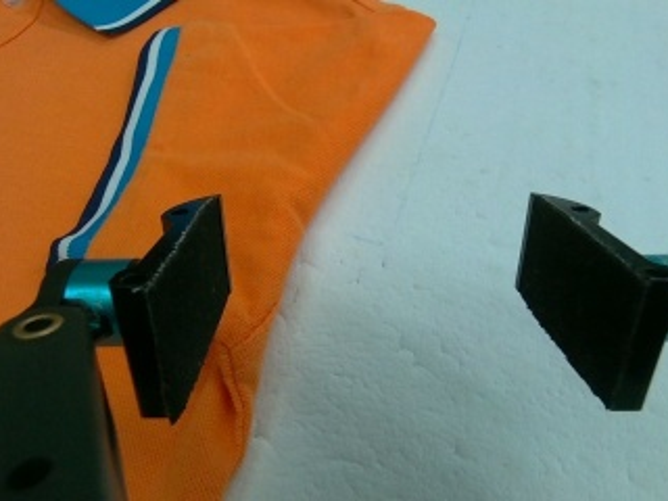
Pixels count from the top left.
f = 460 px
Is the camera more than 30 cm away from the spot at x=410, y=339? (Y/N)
N
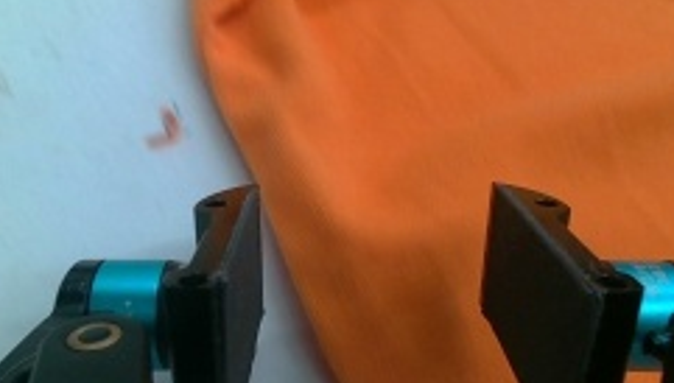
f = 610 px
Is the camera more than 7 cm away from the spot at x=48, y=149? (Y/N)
Y
